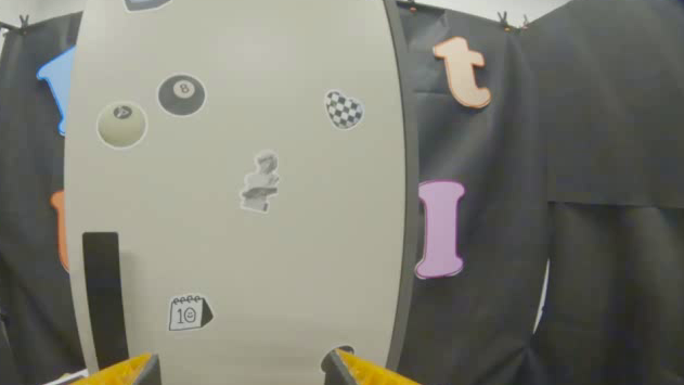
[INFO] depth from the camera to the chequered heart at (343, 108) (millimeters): 327
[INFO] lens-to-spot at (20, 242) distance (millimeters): 679
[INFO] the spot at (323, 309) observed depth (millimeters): 307
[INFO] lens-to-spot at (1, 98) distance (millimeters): 695
